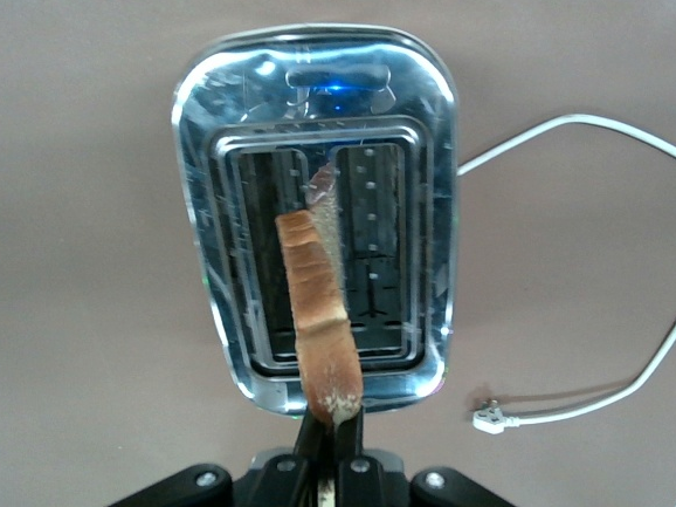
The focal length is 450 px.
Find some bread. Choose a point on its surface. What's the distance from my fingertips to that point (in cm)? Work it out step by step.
Where the fingertips would meet: at (336, 431), depth ≈ 16.4 cm
Bread: at (325, 346), depth ≈ 15.1 cm
Ahead = object depth - fingertip depth = 15.1 - 16.4 = -1.3 cm
Right of the fingertips ≈ -0.3 cm
Down from the fingertips ≈ -3.3 cm
Total distance = √(ahead² + right² + down²) = √((-1.3)² + (-0.3)² + (-3.3)²) = 3.6 cm
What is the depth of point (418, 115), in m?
0.232
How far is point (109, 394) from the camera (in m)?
0.535
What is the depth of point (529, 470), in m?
0.624
